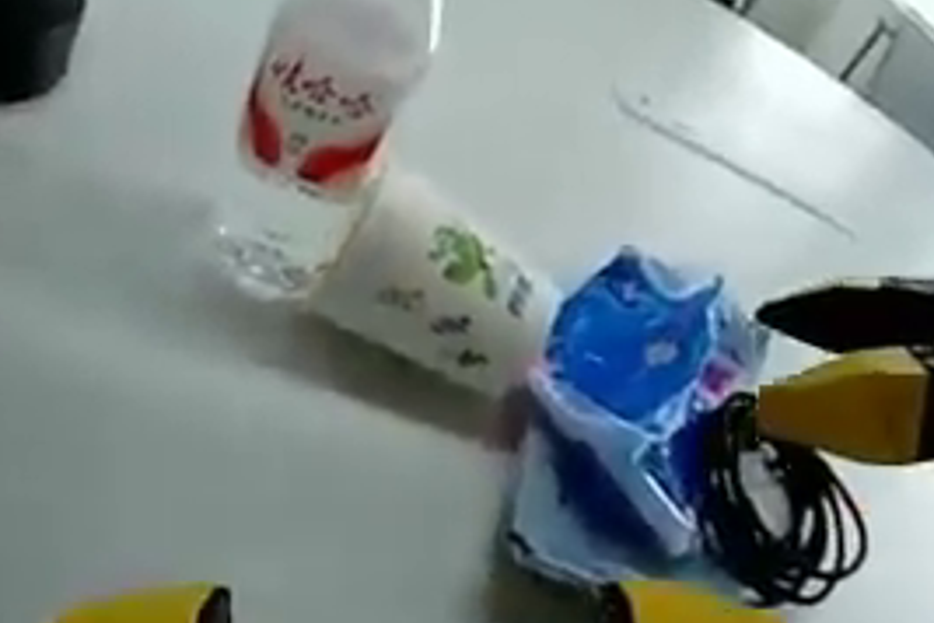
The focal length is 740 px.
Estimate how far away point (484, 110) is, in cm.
46.8
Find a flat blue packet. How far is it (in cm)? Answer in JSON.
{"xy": [582, 516], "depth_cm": 25.8}
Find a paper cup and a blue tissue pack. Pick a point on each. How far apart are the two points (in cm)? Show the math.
Paper cup: at (439, 285), depth ~ 25.1 cm
Blue tissue pack: at (641, 372), depth ~ 30.8 cm
Difference across the image ~ 9.8 cm
Depth difference = 30.8 - 25.1 = 5.7 cm
Distance = sqrt(difference across the image**2 + depth difference**2) = sqrt(9.8**2 + 5.7**2) = 11.3 cm
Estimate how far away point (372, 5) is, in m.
0.206
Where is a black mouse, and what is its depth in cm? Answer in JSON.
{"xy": [12, 36], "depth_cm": 28.1}
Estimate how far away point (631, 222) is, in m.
0.449
